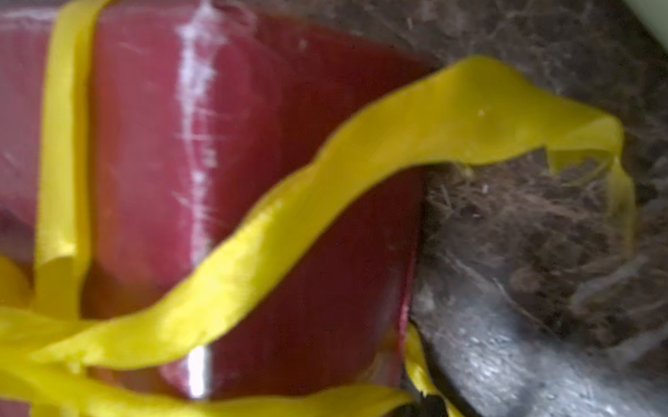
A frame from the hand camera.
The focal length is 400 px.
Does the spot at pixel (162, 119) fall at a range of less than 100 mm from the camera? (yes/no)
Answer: Yes.
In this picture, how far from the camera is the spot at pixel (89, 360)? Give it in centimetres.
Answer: 9.0 cm, roughly.
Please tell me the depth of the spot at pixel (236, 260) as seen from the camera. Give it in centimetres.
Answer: The depth is 7.2 cm.
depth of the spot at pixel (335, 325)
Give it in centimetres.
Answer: Roughly 9.6 cm.
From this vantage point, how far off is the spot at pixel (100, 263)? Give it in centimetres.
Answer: 9.6 cm, roughly.
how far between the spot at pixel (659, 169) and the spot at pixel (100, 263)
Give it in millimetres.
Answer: It's about 130 mm.
